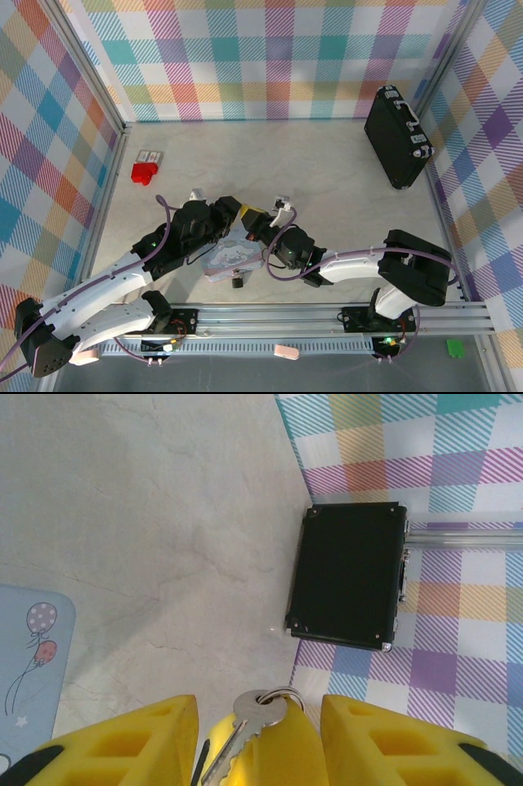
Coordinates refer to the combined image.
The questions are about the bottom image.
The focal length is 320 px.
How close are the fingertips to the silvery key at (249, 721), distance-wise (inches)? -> 0.2 in.
